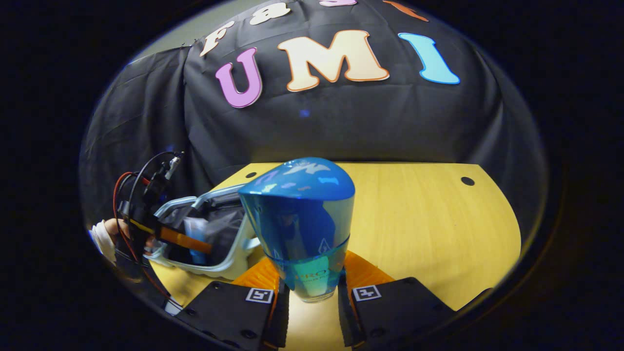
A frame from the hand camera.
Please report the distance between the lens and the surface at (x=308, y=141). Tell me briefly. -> The camera is 60.5 cm from the surface at (x=308, y=141).
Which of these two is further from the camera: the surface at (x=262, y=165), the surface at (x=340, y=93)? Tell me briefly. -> My answer is the surface at (x=262, y=165).
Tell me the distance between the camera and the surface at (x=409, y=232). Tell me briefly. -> It's roughly 26.6 cm from the lens.
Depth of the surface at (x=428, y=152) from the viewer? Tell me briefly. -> Approximately 46.3 cm.
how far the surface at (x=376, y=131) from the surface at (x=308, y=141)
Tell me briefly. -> approx 26.5 cm
